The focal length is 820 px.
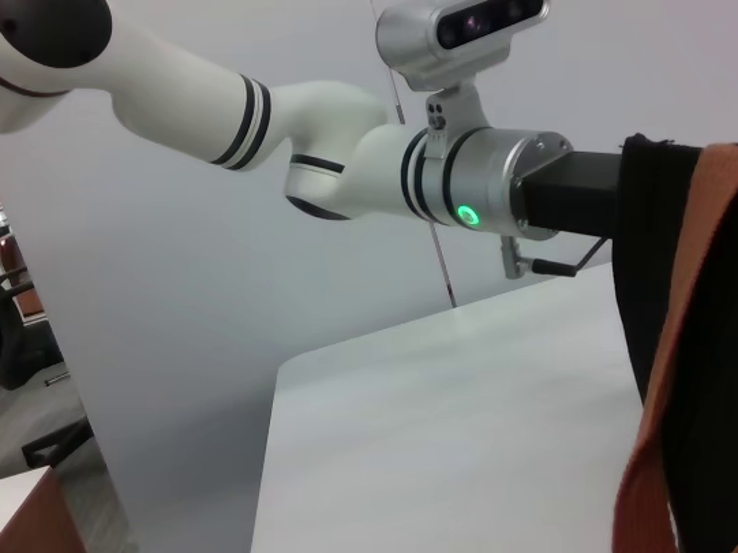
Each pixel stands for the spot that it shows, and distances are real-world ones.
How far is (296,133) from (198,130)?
0.257ft

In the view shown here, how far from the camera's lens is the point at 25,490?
4.280ft

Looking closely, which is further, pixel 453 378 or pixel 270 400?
pixel 270 400

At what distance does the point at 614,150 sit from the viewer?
2.755 ft

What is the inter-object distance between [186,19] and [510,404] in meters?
0.475

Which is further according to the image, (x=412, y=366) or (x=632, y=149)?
(x=412, y=366)

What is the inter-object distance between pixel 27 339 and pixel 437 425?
2456mm

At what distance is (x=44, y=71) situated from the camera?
444 mm

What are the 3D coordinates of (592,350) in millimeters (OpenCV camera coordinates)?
(173, 57, 643)

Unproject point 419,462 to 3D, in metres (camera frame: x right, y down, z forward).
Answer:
(0.033, 0.122, 0.548)

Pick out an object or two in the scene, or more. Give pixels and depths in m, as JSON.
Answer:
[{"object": "bag", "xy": [730, 325], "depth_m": 0.234}]

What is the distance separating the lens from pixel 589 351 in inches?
25.39

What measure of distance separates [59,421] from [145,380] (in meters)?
2.869

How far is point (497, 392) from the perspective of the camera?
0.618 metres

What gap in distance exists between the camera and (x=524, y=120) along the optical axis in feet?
2.717

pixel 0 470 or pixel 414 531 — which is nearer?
pixel 414 531

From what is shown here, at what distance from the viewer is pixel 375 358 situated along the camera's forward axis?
30.26 inches

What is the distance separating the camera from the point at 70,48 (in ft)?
1.454
